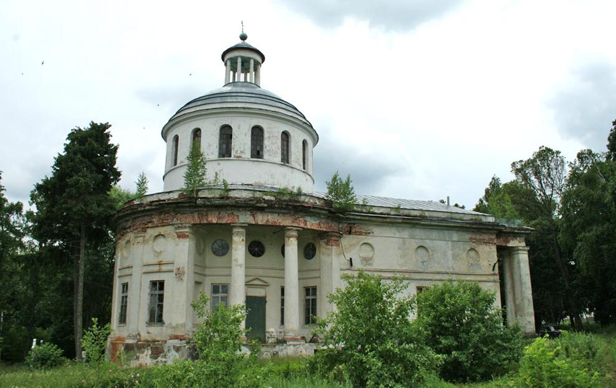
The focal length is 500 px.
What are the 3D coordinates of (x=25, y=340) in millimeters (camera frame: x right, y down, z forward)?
(-19637, 10177, 35000)

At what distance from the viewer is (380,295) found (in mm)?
10578

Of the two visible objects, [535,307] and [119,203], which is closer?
[119,203]

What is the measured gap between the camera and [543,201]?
129 feet

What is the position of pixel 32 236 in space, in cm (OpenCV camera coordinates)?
(-1270, 194, 2316)

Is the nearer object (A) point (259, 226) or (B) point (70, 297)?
(A) point (259, 226)

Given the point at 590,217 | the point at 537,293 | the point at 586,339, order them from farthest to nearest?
the point at 537,293, the point at 590,217, the point at 586,339

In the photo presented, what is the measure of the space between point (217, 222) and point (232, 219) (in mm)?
607

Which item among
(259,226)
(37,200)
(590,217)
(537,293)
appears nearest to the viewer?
(259,226)

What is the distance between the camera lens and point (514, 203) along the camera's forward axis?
3931 centimetres

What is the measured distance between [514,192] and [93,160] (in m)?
30.9

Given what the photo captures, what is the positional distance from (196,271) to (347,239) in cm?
656

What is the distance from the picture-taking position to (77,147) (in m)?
22.8

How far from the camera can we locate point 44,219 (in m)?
22.4

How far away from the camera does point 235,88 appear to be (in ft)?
83.8

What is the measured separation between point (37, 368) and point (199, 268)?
7.06m

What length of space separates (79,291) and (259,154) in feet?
32.7

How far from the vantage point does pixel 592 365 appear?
1264cm

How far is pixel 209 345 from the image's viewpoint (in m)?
7.96

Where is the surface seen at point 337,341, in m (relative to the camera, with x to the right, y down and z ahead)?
(0.63, 3.12, 10.64)

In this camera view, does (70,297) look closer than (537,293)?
Yes

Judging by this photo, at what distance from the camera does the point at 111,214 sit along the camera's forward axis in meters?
22.4

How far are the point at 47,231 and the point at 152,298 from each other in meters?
6.75
